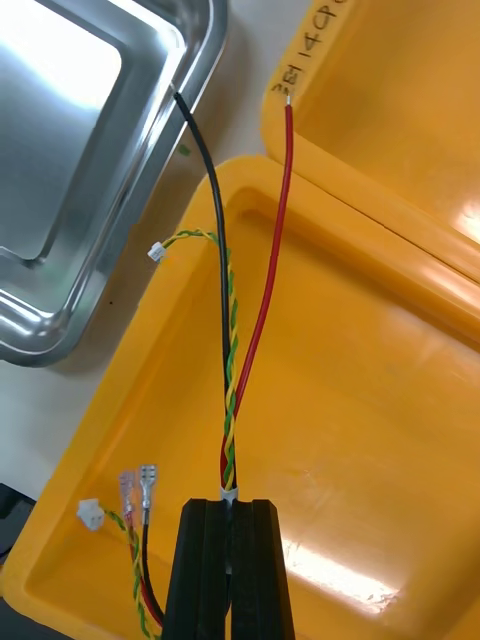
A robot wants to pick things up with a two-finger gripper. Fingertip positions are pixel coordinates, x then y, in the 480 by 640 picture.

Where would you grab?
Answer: [[237, 300], [289, 306]]

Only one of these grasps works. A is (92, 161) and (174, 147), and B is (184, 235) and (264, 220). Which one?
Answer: B

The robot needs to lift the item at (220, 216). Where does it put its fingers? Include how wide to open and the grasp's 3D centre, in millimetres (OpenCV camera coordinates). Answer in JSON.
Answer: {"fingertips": [[191, 205], [246, 191]], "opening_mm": 26, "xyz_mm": [-6, -56, 181]}

